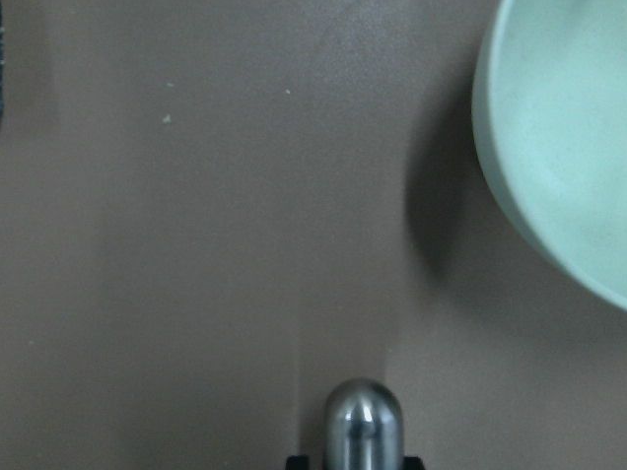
Input: Estimate the true distance between the surface at column 100, row 163 and the surface at column 173, row 256. I need it in m. A rough figure will do. Reply in plain English.
Output: The Euclidean distance from the surface at column 100, row 163 to the surface at column 173, row 256 measures 0.05 metres.
Input: Say the depth of the surface at column 173, row 256. I need it in m. A rough figure will do. Reply in plain English.
Output: The surface at column 173, row 256 sits 0.18 metres from the camera.
Input: Please give distance of the surface at column 99, row 82 from the surface at column 140, row 358. I need it in m. A rough figure will do. Reply in plain English.
Output: The distance of the surface at column 99, row 82 from the surface at column 140, row 358 is about 0.11 metres.
Input: How far from the surface at column 370, row 107 is the surface at column 520, row 362 in m? A rough figure will do. Reply in plain English.
Output: The straight-line distance between the surface at column 520, row 362 and the surface at column 370, row 107 is 0.12 metres.
Input: The surface at column 140, row 358 is how far from the camera in m? A rough figure will do. Reply in plain English.
Output: The estimated depth of the surface at column 140, row 358 from the camera is 0.18 metres.
Input: Tell me the distance between the camera and the surface at column 100, row 163. I need it in m. A rough figure will do. Reply in plain English.
Output: The distance between the lens and the surface at column 100, row 163 is 0.17 metres.
Input: camera to the surface at column 520, row 362 distance pls
I need it in m. A rough figure will do. Reply in plain English.
Output: Seen from the camera, the surface at column 520, row 362 lies at a depth of 0.19 metres.
